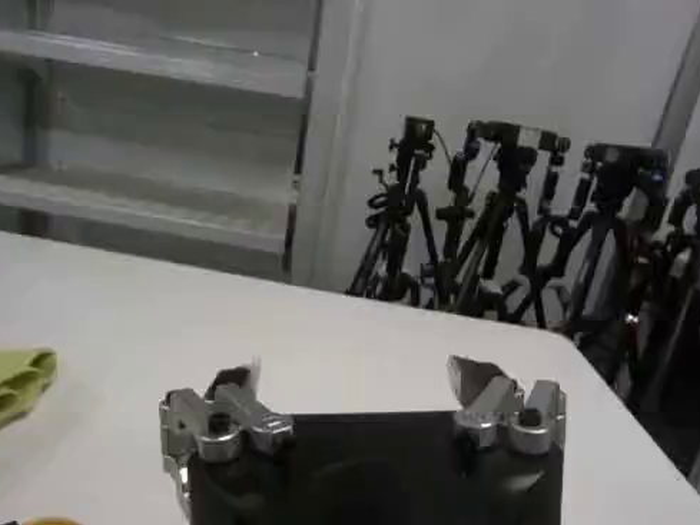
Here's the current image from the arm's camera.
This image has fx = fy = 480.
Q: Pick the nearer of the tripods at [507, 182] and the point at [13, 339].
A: the point at [13, 339]
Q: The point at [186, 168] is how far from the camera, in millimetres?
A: about 1488 mm
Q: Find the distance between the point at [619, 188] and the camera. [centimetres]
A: about 120 cm
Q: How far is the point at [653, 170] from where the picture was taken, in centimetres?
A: about 108 cm
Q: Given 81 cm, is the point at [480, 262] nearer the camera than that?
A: no
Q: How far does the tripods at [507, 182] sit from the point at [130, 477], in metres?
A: about 1.13 m
